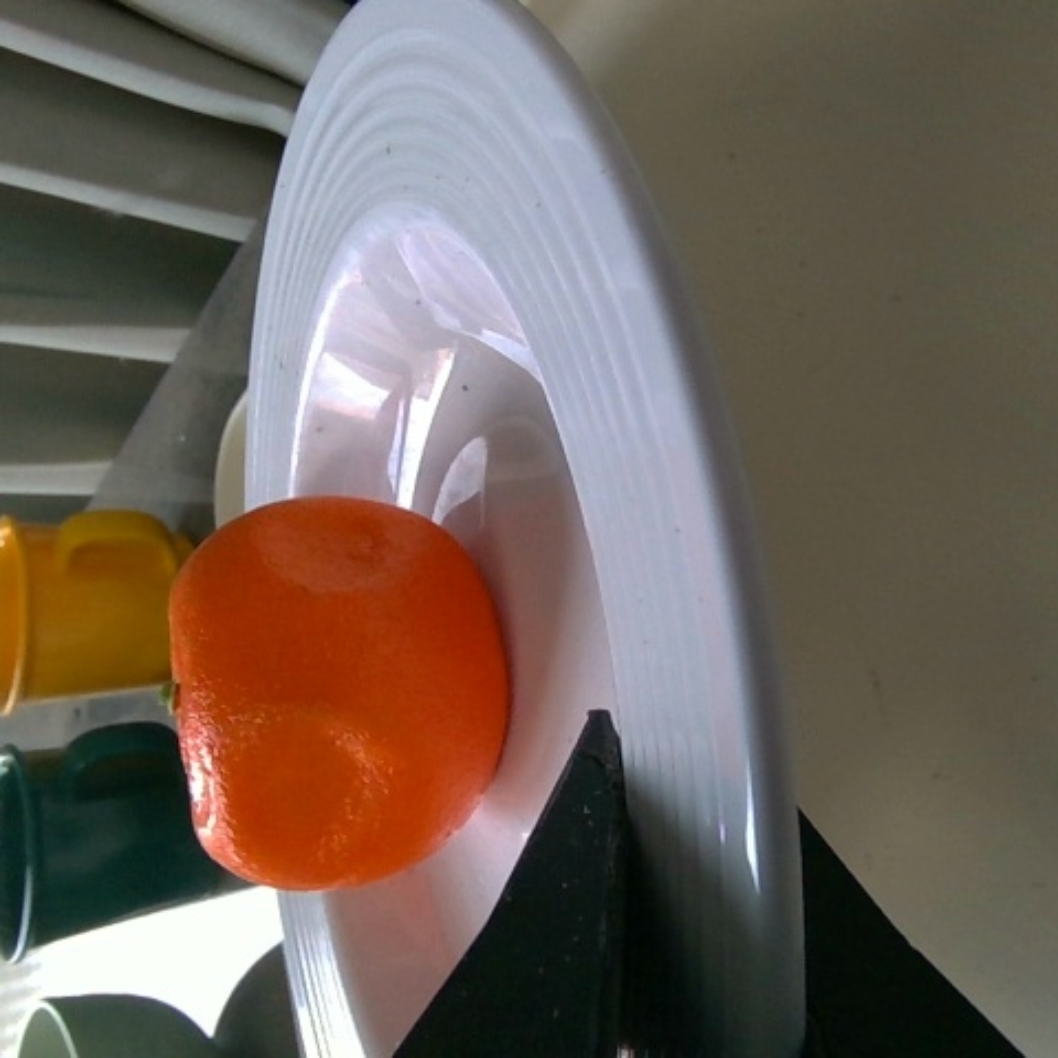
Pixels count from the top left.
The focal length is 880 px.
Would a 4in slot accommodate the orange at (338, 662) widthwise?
yep
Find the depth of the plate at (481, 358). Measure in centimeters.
15.9cm
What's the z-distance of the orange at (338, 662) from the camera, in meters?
0.142m
